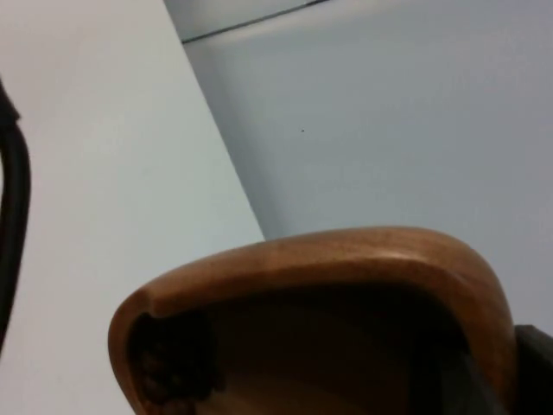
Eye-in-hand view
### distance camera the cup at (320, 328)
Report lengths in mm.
130 millimetres

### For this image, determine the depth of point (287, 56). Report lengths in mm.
484 millimetres

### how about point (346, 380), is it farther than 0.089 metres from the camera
yep

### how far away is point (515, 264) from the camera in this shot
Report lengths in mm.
491 millimetres

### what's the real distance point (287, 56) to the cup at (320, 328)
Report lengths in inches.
15.6 inches

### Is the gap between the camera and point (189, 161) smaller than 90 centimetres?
yep

